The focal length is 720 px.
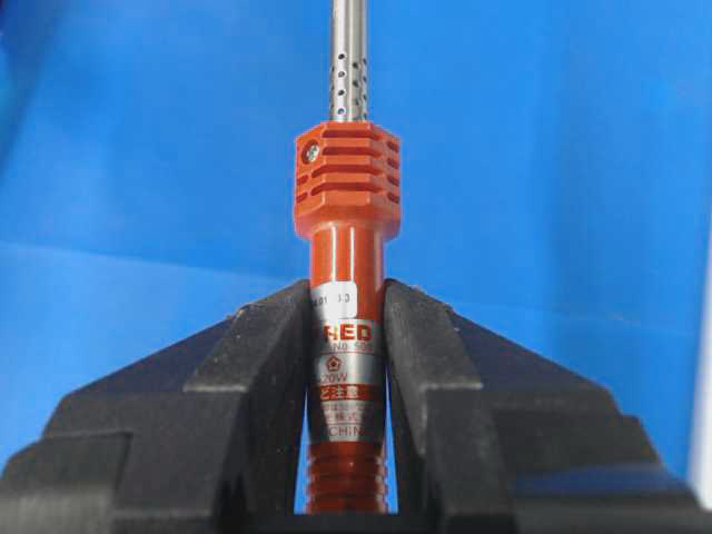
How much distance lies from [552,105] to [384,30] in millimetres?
70

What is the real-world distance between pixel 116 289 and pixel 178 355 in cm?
18.1

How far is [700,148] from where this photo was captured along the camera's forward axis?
0.800ft

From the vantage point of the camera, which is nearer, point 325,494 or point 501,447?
point 501,447

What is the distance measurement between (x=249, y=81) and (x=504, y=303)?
5.15 inches

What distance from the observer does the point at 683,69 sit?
25.1cm

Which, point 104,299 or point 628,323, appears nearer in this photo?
point 628,323

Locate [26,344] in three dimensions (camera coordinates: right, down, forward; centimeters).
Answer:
(-12.2, 2.5, 27.1)

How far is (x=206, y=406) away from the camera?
0.265 ft

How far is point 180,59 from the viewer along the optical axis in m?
0.292

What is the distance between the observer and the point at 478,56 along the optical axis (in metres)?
0.265

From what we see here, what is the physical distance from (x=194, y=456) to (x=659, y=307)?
7.80 inches

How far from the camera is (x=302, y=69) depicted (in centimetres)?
27.9

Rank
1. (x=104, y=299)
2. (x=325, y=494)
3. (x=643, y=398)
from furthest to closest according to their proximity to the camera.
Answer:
(x=104, y=299) → (x=643, y=398) → (x=325, y=494)

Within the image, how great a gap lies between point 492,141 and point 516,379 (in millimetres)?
184

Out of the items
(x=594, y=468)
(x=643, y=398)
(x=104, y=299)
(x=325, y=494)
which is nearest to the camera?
(x=594, y=468)

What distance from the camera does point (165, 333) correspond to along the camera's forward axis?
26.1 centimetres

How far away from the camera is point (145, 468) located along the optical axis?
2.77 inches

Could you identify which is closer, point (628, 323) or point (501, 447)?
point (501, 447)

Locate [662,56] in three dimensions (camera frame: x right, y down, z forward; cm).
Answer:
(10.9, -7.8, 25.4)

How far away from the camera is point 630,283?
9.33 inches

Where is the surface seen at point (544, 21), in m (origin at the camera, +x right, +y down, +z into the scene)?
(0.070, -0.093, 0.263)

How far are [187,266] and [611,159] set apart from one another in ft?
0.509
